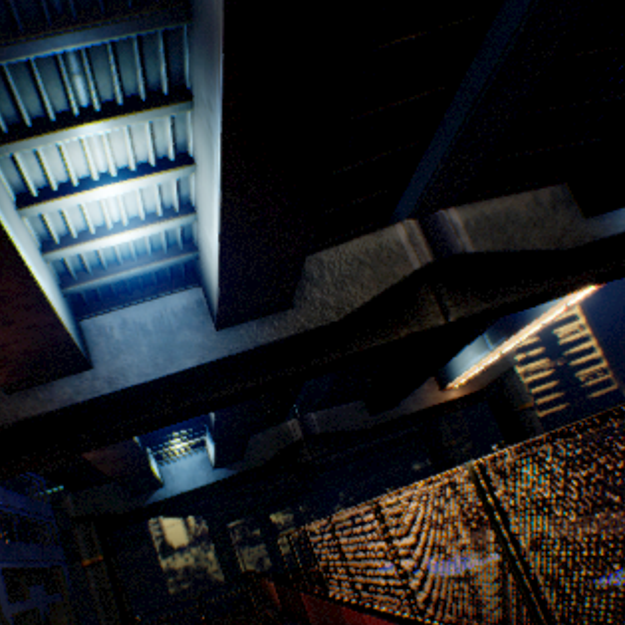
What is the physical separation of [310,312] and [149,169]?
653 cm

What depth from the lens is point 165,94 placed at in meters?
10.3

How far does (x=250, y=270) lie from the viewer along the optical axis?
14.0m

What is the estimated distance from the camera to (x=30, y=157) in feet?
34.5

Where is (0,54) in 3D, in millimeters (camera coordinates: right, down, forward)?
(-3978, -3233, 8102)

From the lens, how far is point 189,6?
8.67 metres

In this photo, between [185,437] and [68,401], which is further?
[185,437]

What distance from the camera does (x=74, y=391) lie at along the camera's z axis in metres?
15.2

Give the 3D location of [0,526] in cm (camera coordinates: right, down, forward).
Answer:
(-1675, 1151, 3188)

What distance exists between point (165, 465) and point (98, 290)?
2702 cm

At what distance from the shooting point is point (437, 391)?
44.7 m

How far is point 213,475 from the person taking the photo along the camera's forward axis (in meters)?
40.1

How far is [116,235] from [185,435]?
22847 millimetres

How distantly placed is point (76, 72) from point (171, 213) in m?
4.38

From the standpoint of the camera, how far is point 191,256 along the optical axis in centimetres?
1507

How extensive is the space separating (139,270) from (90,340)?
101 inches

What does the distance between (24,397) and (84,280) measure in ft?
11.1

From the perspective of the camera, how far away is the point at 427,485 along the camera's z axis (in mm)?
4772

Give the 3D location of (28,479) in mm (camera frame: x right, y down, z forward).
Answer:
(-18891, 11100, 39878)
